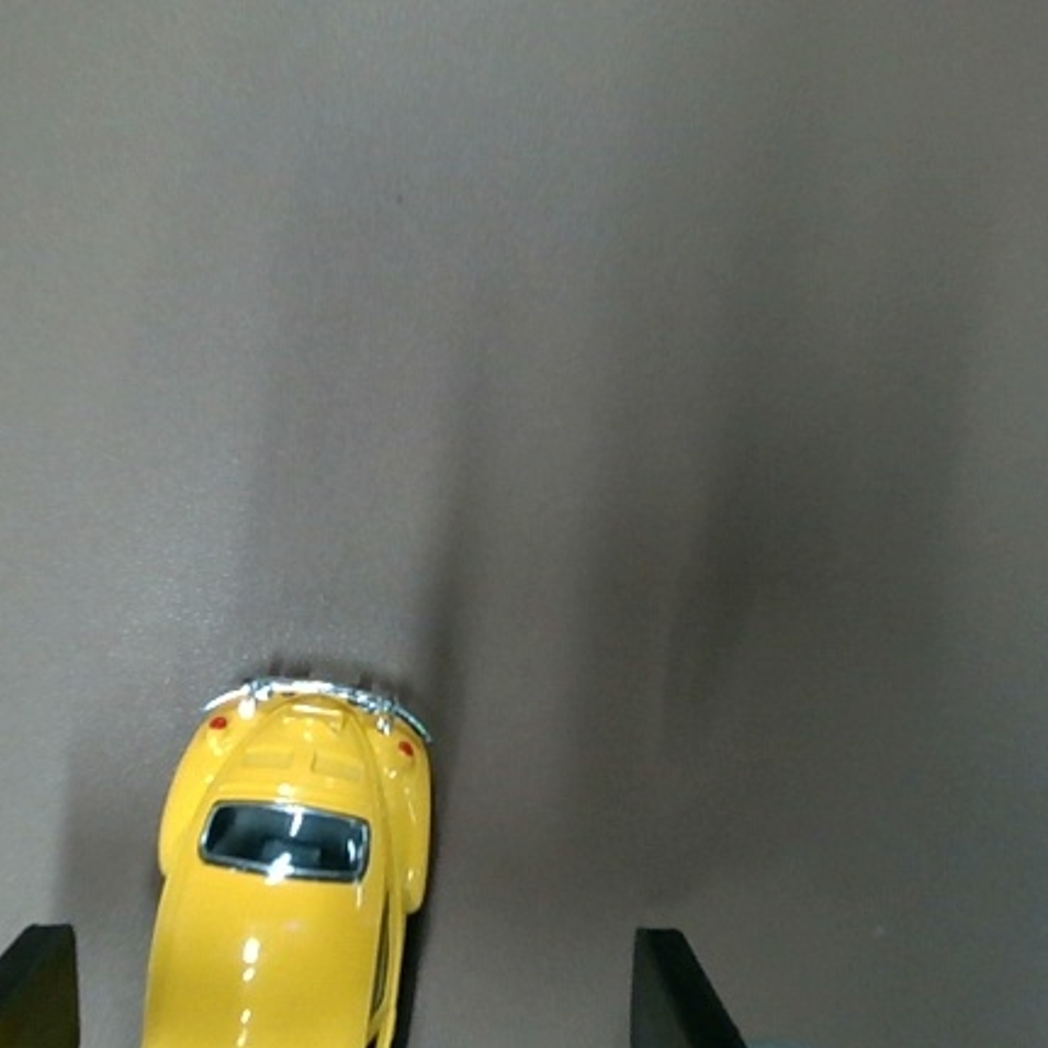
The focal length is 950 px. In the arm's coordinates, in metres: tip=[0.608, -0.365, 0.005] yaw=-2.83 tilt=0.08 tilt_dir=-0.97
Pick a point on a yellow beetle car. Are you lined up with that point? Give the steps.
Yellow beetle car: pixel (295, 840)
Where the gripper would land: (359, 950)
Offset right in the image ≈ -0.008 m
Offset up in the image ≈ 0.025 m
Image right, in the arm's axes = (cos(yaw), sin(yaw)) = (cos(-2.83), sin(-2.83)) = (-0.952, -0.307)
Image up, in the arm's axes = (-sin(yaw), cos(yaw)) = (0.307, -0.952)
Move = offset right × image right + offset up × image up = -0.008 × (-0.952, -0.307) + 0.025 × (0.307, -0.952) = (0.015, -0.021) m
Goal = tip + move = (0.608, -0.365) + (0.015, -0.021) = (0.623, -0.386) m
Length of the move = √(0.015² + (-0.021)²) = 0.026 m
Lined up (within 0.02 m)? 0.026 ≥ 0.02, so no
